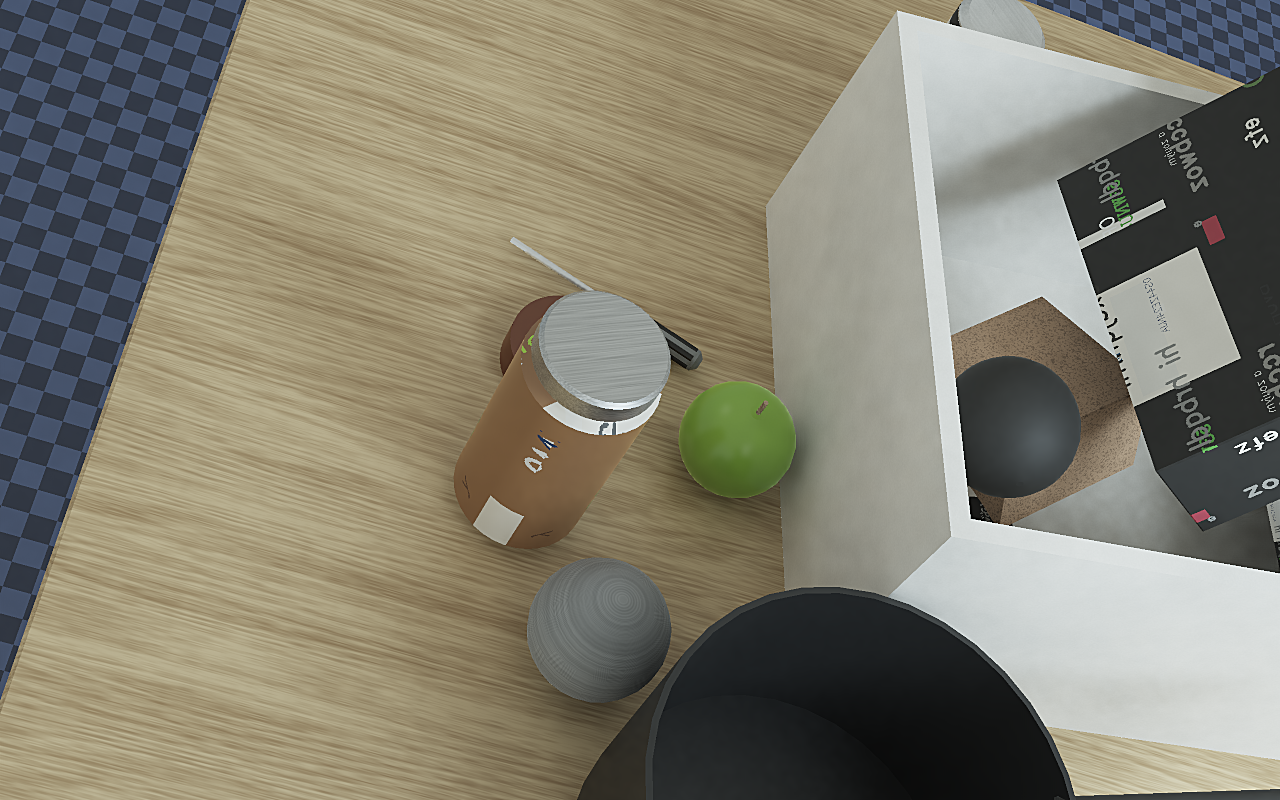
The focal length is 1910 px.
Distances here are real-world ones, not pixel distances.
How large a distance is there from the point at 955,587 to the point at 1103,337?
0.342m

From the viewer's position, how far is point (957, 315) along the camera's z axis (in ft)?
3.623

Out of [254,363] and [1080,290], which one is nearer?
[254,363]

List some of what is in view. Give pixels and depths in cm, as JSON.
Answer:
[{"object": "jar", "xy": [561, 418], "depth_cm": 82.9}]

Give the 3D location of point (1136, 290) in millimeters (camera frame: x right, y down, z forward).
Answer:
(240, -53, 925)

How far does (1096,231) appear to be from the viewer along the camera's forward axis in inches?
37.75

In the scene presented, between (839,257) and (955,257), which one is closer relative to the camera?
(839,257)

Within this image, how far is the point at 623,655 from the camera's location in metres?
0.853

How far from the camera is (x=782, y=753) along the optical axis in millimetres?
917

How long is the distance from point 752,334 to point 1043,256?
19.8 centimetres

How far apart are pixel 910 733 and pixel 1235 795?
0.150 meters

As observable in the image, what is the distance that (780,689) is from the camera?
92.1 centimetres

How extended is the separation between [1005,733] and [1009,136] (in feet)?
1.122

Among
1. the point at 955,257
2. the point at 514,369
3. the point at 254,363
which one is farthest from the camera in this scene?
the point at 955,257

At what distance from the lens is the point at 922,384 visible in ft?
2.818

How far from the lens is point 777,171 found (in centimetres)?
111.8

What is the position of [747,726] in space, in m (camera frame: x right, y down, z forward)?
(0.052, 0.157, 0.918)

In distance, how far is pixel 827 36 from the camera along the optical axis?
1.192 meters
